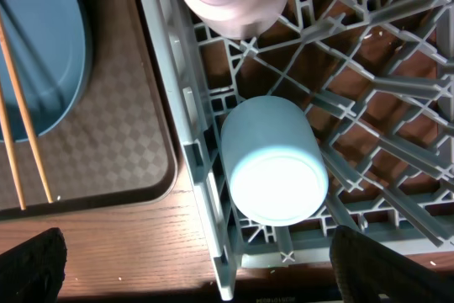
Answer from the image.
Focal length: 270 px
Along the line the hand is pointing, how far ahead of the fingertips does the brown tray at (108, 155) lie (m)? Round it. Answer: Roughly 0.21 m.
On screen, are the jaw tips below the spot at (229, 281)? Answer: No.
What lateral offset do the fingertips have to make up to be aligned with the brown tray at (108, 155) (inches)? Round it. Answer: My estimate is 4 in to the left.
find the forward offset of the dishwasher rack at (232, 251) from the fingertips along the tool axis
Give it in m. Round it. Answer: About 0.13 m, forward only.
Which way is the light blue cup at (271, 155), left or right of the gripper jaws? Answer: I'm going with right.
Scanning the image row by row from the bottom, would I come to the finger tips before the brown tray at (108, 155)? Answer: Yes.
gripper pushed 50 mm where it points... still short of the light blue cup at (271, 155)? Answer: Yes.
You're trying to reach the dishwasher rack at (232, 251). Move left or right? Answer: It's right for the dishwasher rack at (232, 251).
